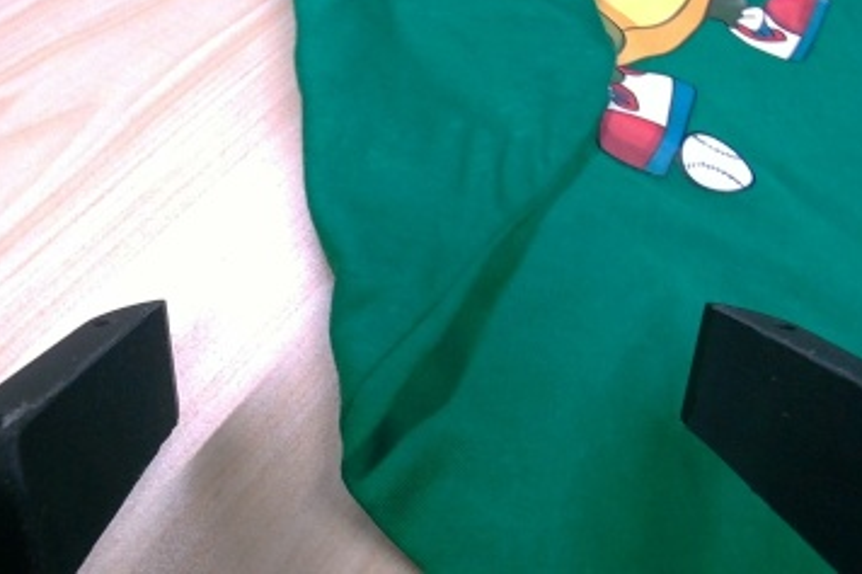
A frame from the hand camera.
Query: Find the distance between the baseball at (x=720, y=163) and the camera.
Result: 0.133 m.
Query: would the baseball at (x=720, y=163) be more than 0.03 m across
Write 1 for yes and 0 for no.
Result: 0
